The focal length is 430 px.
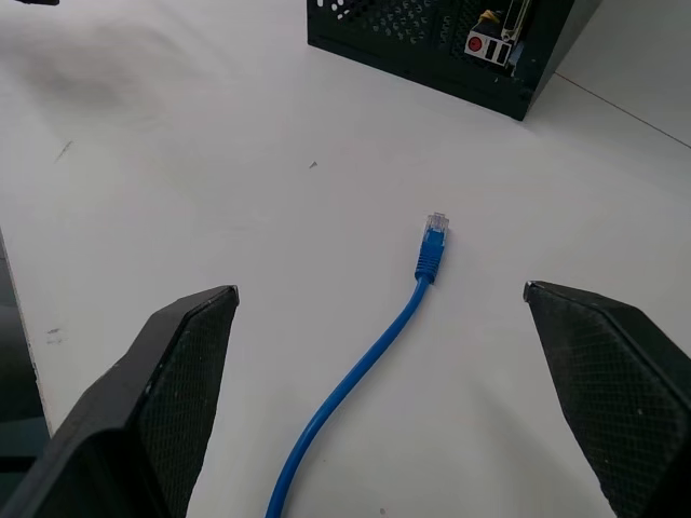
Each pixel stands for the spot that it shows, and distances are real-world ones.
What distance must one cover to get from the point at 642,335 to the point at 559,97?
29.2cm

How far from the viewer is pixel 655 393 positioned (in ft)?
0.20

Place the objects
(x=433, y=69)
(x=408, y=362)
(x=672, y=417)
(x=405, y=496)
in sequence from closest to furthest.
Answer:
1. (x=672, y=417)
2. (x=405, y=496)
3. (x=408, y=362)
4. (x=433, y=69)

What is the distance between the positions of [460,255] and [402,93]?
0.15 meters

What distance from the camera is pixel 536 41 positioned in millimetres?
260

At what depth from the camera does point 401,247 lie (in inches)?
8.31

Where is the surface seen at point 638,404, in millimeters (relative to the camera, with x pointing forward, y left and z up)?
(64, -45, -22)

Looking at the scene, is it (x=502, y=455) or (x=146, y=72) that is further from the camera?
(x=146, y=72)

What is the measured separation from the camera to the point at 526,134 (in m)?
0.28

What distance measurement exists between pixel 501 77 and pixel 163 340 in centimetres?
28.9

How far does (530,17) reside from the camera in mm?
254

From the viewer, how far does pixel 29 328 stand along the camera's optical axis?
7.22 inches

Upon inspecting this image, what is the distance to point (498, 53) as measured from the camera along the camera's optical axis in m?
0.28

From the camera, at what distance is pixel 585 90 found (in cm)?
31.3

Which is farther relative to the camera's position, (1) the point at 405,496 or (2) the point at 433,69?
(2) the point at 433,69

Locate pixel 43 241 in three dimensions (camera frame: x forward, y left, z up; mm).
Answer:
(213, 149, 10)

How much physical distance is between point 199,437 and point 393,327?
11.1 centimetres

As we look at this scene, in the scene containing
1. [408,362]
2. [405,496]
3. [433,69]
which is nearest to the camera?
[405,496]

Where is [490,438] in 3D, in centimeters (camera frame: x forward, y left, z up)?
(14.7, -5.2, -6.2)

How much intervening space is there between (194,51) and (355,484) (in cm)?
32.6

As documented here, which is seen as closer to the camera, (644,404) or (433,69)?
(644,404)

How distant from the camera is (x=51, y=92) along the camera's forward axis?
0.29 metres

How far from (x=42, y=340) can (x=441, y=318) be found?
171 mm
